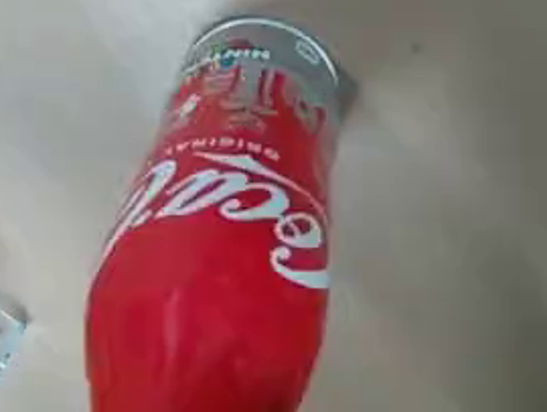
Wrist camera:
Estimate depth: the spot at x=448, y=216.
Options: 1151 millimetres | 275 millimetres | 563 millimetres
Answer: 275 millimetres
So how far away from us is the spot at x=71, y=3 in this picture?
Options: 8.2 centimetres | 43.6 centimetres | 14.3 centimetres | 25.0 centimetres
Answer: 25.0 centimetres
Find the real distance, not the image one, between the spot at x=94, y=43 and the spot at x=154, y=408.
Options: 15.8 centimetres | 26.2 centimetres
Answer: 15.8 centimetres
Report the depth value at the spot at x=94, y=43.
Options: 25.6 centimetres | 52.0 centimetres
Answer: 25.6 centimetres
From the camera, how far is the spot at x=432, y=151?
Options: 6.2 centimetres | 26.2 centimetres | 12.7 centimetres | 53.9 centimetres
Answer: 26.2 centimetres
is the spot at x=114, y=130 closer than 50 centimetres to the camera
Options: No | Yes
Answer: Yes
